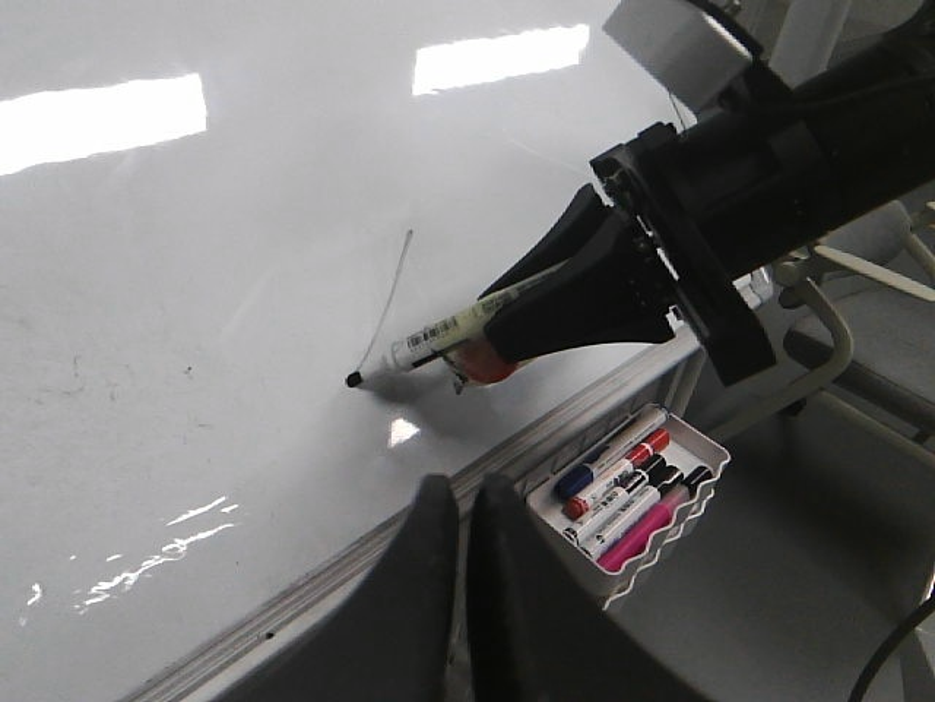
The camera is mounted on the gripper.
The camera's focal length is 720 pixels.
Input: From the wrist cam's point of view, where is the whiteboard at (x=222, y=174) relative to the gripper's aim, horizontally and vertically? Reply in plain English.
Output: Jog 9.8 centimeters left and 2.4 centimeters up.
Input: How far must you still advance to be level with the whiteboard? Reply in plain English.
Output: 20.3 centimeters forward.
